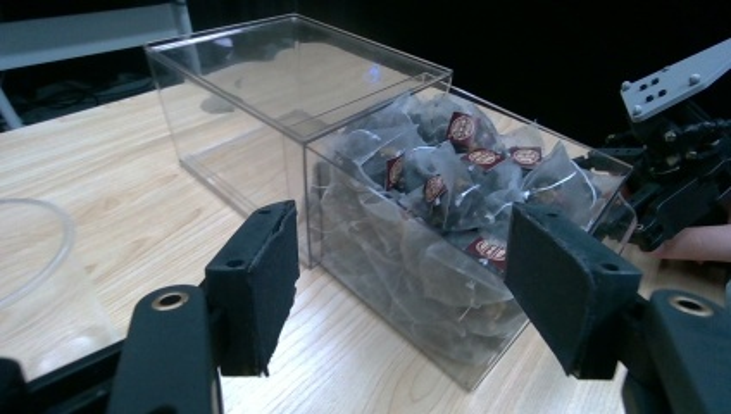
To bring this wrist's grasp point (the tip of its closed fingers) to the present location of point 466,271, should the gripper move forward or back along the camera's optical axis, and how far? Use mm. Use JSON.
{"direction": "forward", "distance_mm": 58}

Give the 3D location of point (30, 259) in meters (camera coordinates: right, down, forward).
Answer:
(-0.172, 0.027, 0.190)

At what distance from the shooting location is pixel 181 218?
0.305 metres

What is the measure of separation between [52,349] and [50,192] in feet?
0.679

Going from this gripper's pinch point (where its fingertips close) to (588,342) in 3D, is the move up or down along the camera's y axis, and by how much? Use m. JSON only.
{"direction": "down", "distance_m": 0.018}

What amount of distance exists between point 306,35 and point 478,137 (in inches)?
8.77

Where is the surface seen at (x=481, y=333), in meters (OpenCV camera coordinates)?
(0.061, 0.066, 0.195)

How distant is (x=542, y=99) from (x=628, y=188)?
0.488m

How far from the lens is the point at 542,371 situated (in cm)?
23.0

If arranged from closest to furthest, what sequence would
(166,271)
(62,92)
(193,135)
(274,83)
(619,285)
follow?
(619,285), (166,271), (193,135), (274,83), (62,92)

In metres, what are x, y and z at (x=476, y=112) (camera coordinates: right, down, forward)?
(0.074, -0.063, 0.251)

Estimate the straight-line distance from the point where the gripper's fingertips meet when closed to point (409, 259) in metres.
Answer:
0.091

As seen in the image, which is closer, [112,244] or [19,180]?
[112,244]

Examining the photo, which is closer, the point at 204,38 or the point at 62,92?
the point at 204,38

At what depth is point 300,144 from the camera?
0.206m

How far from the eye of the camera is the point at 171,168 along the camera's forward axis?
35.4 centimetres

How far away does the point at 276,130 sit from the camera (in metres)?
0.216

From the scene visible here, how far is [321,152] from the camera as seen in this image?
0.702 feet

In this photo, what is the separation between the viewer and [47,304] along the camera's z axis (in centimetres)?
15.5

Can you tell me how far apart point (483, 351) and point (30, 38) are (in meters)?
1.788

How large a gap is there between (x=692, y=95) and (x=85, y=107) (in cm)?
199.6

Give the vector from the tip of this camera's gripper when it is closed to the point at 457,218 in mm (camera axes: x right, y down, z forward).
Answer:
(36, -2, 73)

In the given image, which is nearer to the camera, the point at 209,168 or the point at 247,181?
the point at 247,181

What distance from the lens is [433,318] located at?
20.9 cm

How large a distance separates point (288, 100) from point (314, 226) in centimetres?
21.8

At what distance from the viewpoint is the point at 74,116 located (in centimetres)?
40.7

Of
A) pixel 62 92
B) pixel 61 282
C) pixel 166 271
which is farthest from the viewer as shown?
pixel 62 92
